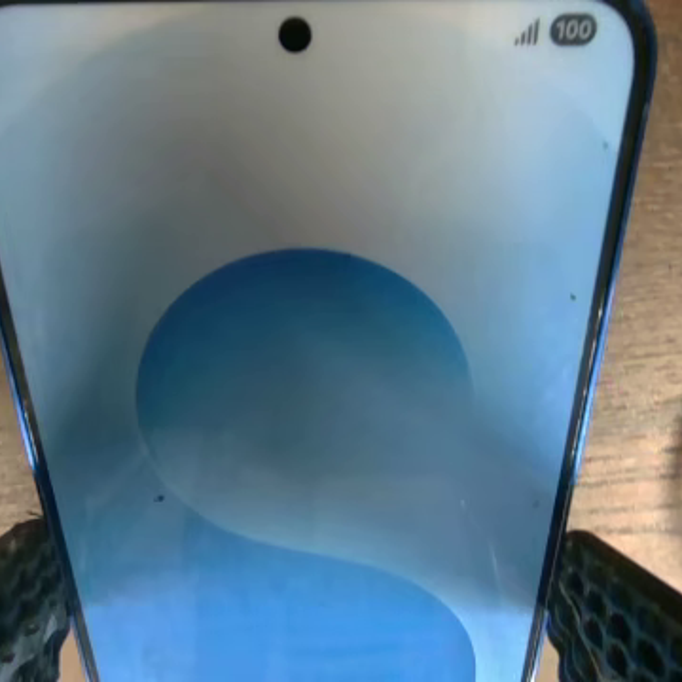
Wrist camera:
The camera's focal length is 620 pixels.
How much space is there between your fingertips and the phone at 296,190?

~0.057 metres.

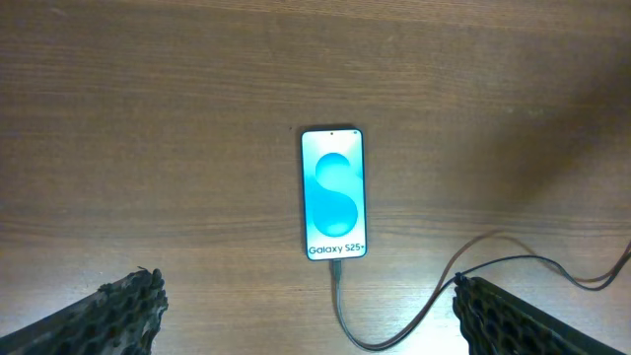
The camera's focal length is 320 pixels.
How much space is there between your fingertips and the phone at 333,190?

~0.295 metres.

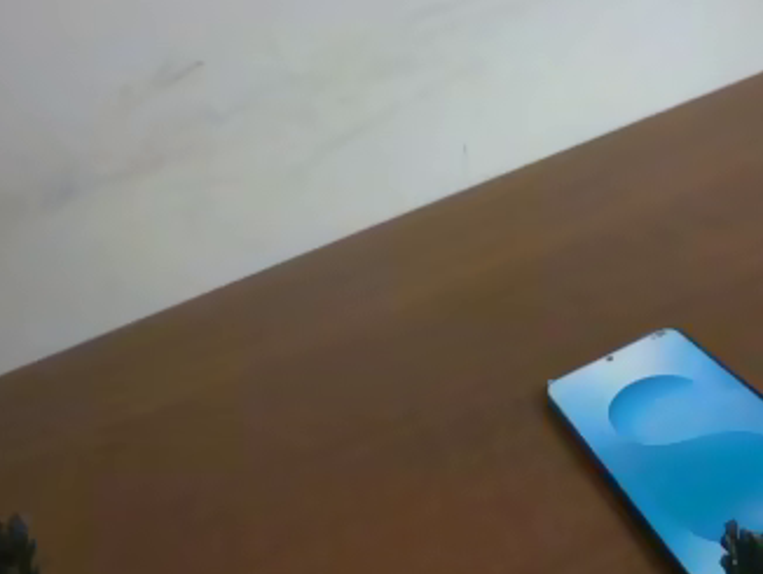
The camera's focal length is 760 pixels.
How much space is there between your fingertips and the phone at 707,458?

~0.249 metres.

